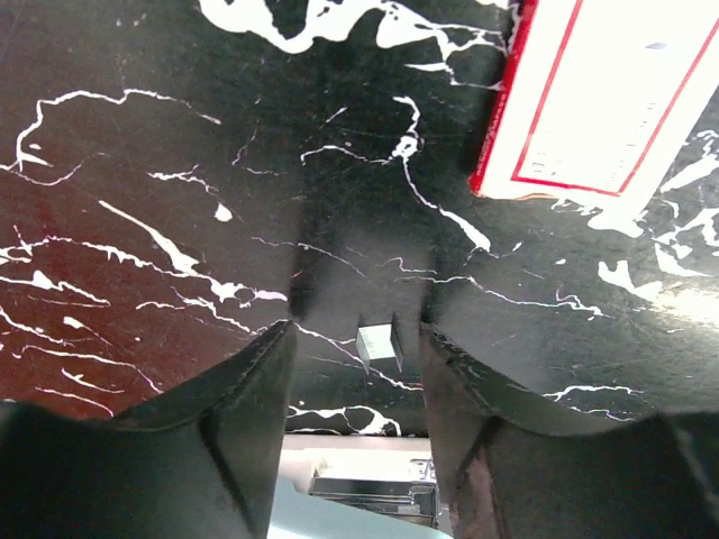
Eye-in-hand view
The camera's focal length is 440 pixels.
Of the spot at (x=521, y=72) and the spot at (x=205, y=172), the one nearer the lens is the spot at (x=521, y=72).
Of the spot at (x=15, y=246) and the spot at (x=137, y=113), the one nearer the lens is the spot at (x=137, y=113).
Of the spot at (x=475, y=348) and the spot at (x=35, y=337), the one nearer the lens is the spot at (x=475, y=348).
